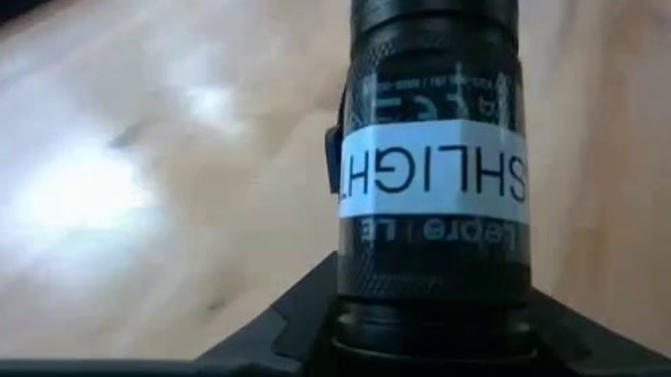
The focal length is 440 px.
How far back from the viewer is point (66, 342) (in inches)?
4.85

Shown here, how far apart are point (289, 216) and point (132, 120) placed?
0.342ft

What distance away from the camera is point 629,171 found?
132mm

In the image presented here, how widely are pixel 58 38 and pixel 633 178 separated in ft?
1.076

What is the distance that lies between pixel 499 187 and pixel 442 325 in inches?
0.90

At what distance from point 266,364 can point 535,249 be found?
90 mm

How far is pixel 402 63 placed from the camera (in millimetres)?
70

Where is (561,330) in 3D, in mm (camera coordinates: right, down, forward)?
(34, 22, 64)

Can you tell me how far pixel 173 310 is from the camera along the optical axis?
125 millimetres

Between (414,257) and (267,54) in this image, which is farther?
(267,54)

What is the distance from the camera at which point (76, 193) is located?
0.560 feet

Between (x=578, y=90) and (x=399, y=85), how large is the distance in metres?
0.130

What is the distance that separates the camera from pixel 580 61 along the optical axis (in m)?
0.179

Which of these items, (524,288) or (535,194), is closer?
(524,288)

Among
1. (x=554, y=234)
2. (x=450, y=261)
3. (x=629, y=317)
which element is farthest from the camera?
(x=554, y=234)

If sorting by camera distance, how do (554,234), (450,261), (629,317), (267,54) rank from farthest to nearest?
1. (267,54)
2. (554,234)
3. (629,317)
4. (450,261)

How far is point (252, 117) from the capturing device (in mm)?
188

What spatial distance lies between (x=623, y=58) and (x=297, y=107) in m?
0.139

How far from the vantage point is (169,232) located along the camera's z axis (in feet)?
0.484

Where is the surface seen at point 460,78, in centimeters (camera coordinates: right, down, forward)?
(1.9, -1.7, 6.7)

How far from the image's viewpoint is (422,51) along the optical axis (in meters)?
0.069

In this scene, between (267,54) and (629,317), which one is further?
(267,54)

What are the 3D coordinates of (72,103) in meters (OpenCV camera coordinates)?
(-0.130, -0.042, 0.223)
